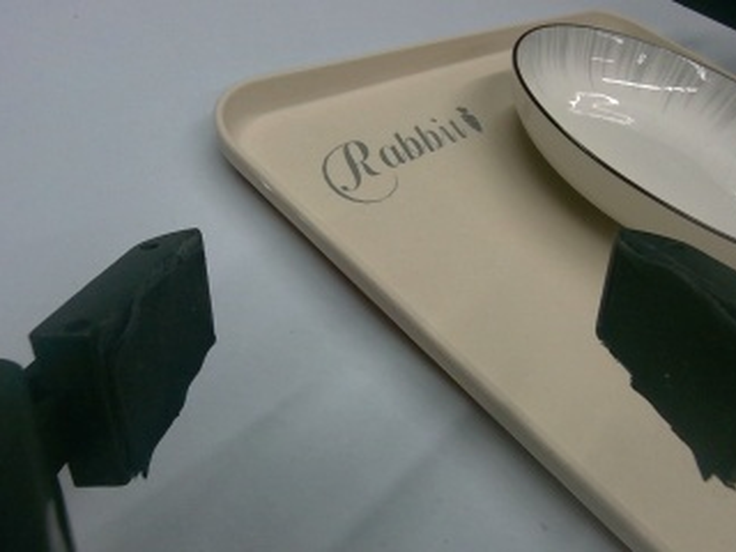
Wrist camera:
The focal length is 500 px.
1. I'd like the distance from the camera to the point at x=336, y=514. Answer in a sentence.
The camera is separated from the point at x=336, y=514 by 10.8 centimetres.
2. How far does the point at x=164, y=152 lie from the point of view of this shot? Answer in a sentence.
The point at x=164, y=152 appears at a camera distance of 17.0 centimetres.
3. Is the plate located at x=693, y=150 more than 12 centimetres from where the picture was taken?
yes
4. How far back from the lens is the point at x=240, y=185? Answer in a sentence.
The distance from the camera to the point at x=240, y=185 is 16.9 centimetres.
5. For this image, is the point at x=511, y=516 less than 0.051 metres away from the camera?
no
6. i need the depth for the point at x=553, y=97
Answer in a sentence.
From the viewpoint of this photo, the point at x=553, y=97 is 27.2 centimetres away.
